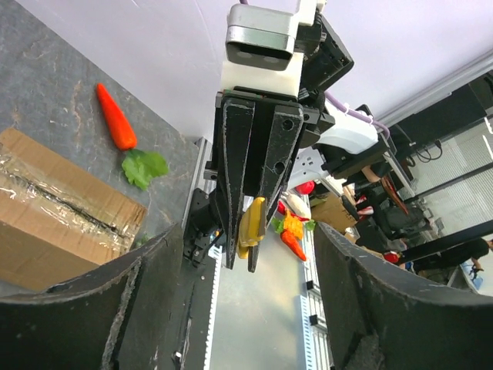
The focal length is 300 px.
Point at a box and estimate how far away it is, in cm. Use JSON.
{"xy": [65, 223], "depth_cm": 36.5}
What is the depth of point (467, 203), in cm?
370.0
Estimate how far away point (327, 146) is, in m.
0.589
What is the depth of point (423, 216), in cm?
359.6
